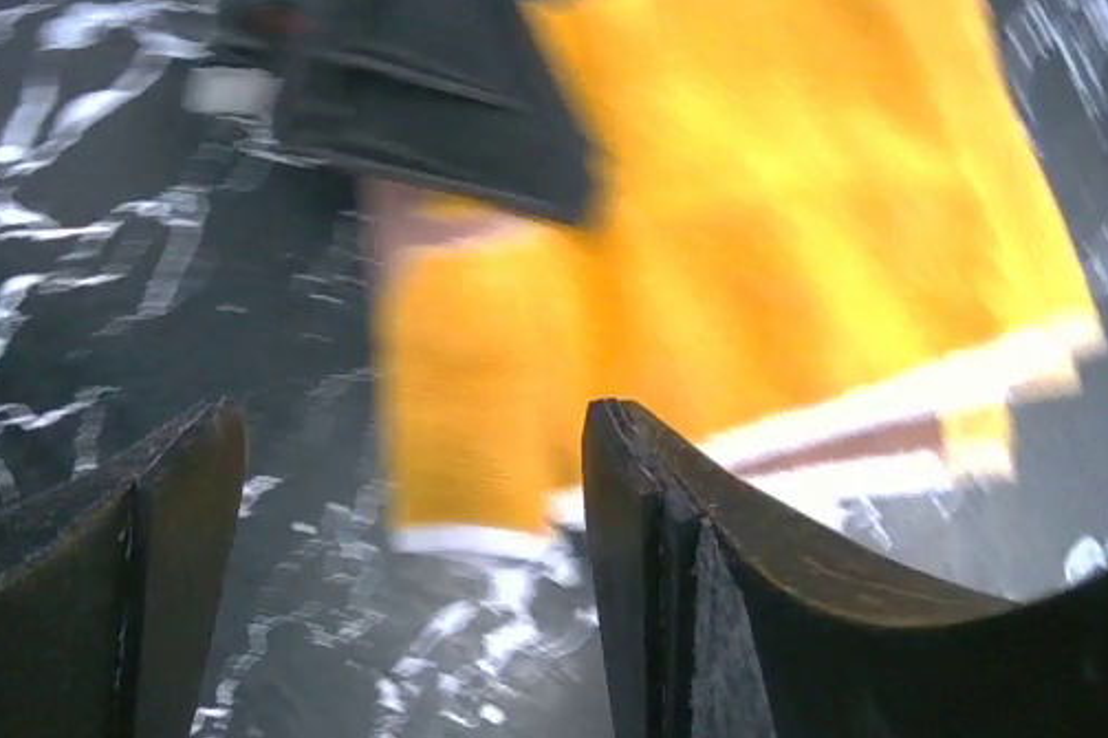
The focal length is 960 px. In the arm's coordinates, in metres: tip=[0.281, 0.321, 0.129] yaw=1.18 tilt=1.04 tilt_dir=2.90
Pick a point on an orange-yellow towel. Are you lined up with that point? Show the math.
Orange-yellow towel: pixel (816, 285)
Spot straight below the gripper: (523, 429)
Offset right in the image ~ 0.074 m
Offset up in the image ~ 0.034 m
Image right, in the arm's axes = (cos(yaw), sin(yaw)) = (cos(1.18), sin(1.18)) = (0.381, 0.925)
Image up, in the arm's axes = (-sin(yaw), cos(yaw)) = (-0.925, 0.381)
Move = offset right * image right + offset up * image up = 0.074 * (0.381, 0.925) + 0.034 * (-0.925, 0.381) = (-0.003, 0.081) m
Goal = tip + move = (0.281, 0.321) + (-0.003, 0.081) = (0.278, 0.402) m
Distance to move = sqrt((-0.003)**2 + 0.081**2) = 0.081 m
Lined up (within 0.02 m)? 0.081 >= 0.02, so no
